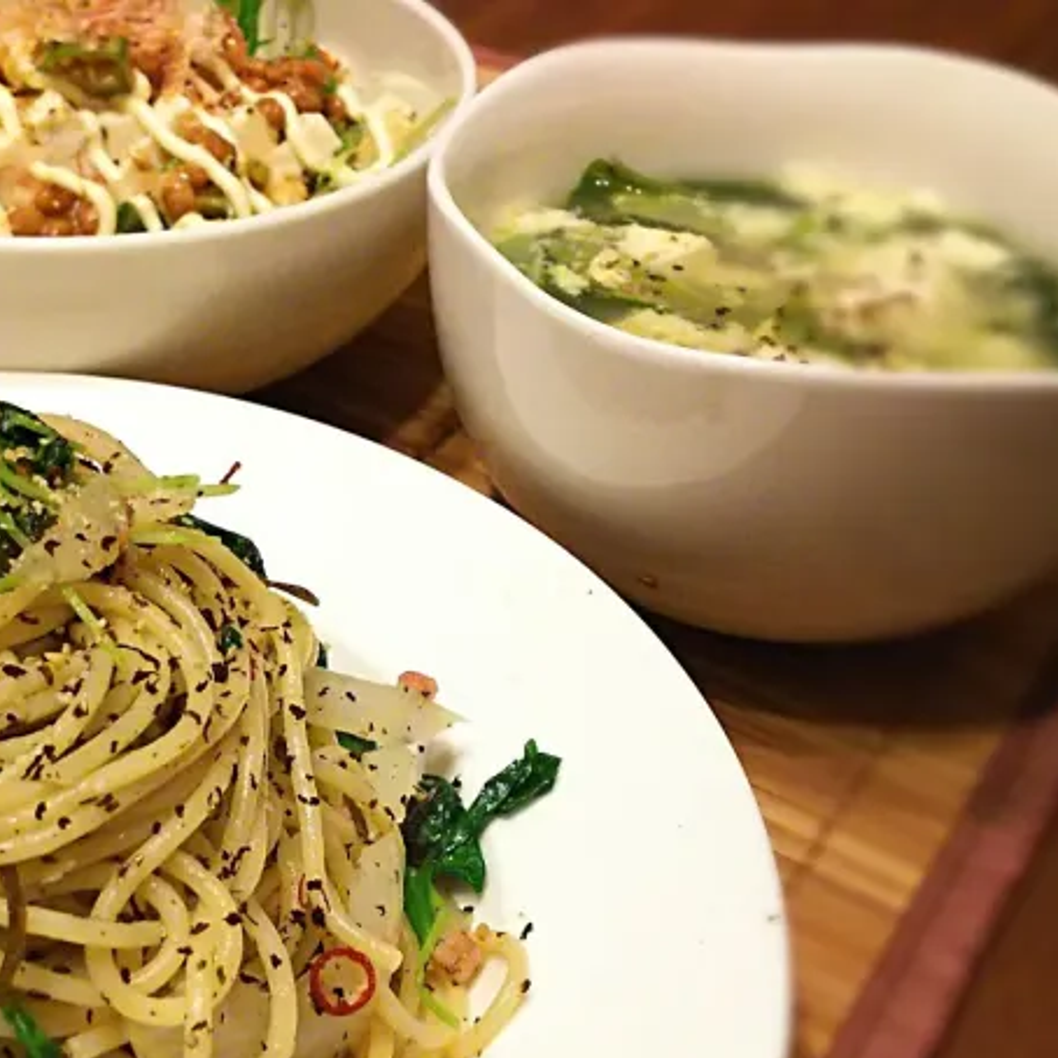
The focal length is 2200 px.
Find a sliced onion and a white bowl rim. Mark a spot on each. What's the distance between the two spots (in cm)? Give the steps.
Sliced onion: pixel (374, 709), depth: about 34.9 cm
White bowl rim: pixel (833, 371), depth: about 34.6 cm
Offset across the image: about 9.0 cm
Depth offset = 34.9 - 34.6 = 0.3 cm
Straight-line distance = sqrt(offset across the image^2 + depth offset^2) = sqrt(9.0^2 + 0.3^2) = 9.0 cm
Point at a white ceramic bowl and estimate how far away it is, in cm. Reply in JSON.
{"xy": [819, 439], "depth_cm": 35.1}
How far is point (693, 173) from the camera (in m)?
0.433
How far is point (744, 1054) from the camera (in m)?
0.296
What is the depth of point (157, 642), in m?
0.327
